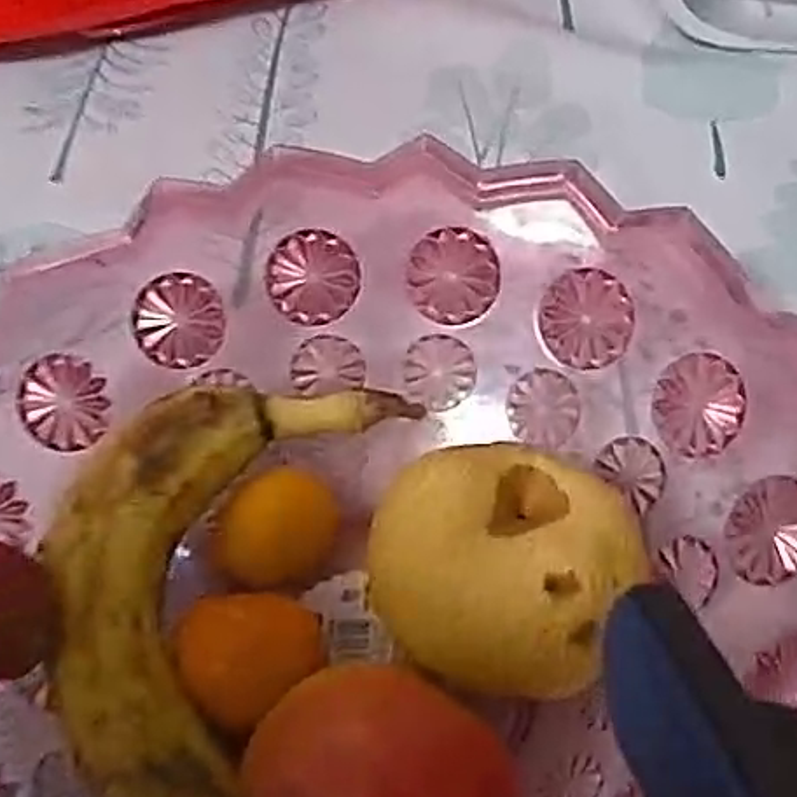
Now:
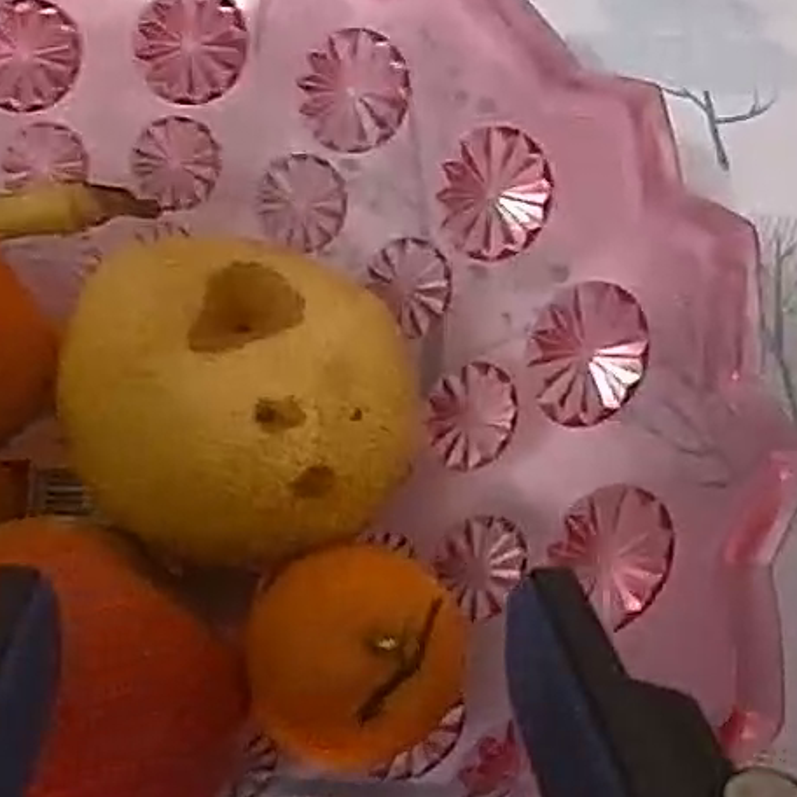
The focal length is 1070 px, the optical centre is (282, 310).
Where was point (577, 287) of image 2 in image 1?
[764, 479]
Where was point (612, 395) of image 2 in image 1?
[791, 562]
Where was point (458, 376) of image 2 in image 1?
[669, 547]
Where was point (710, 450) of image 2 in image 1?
out of view
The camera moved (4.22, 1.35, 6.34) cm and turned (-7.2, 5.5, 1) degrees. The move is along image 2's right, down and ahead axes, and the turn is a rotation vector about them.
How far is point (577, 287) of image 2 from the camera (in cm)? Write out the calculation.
In image 1: (764, 479)
Lens distortion: too large to triangulate
Depth ~ 21.3 cm
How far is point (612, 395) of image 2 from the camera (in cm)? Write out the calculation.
In image 1: (791, 562)
Lens distortion: too large to triangulate
Depth ~ 19.9 cm
